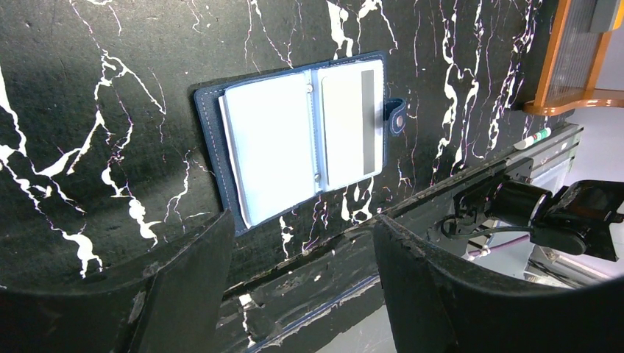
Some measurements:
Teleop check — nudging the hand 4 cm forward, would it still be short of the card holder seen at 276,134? Yep.
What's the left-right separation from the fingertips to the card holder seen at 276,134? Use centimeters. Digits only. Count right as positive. -1.8
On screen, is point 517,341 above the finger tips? Nope.
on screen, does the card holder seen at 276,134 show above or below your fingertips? Above.
